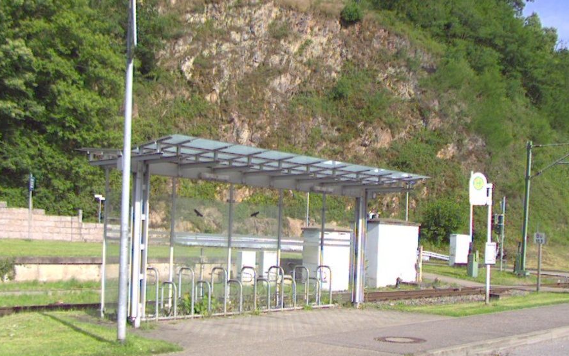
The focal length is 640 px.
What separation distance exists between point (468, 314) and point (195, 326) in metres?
6.21

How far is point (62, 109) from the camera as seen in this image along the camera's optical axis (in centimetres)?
3965

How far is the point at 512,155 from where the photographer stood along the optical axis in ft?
209

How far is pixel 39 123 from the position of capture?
44.5 m

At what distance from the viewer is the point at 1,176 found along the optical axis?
133 feet

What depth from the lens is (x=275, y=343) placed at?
29.5ft

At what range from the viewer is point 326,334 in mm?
10109

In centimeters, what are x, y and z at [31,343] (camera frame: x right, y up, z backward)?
(-349, -219, -839)

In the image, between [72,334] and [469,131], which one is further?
[469,131]

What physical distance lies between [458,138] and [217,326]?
5533 cm

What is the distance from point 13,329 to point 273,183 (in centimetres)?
548

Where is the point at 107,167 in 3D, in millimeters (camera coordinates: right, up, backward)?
(-3143, 178, -11139)

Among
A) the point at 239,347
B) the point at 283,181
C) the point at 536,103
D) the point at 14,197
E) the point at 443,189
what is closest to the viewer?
the point at 239,347

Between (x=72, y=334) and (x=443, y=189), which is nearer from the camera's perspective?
(x=72, y=334)

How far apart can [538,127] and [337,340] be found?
68081 mm

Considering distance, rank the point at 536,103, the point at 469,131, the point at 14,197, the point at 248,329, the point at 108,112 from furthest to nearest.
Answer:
the point at 536,103, the point at 469,131, the point at 108,112, the point at 14,197, the point at 248,329

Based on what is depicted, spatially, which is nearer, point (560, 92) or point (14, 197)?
point (14, 197)

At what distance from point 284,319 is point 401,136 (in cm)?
5114

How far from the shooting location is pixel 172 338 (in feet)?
29.9

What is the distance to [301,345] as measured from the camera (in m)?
8.84

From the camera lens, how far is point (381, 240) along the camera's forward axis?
2810 cm

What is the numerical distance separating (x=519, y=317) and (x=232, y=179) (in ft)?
21.4

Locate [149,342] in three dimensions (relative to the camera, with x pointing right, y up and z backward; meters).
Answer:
(-1.81, -2.12, -8.29)
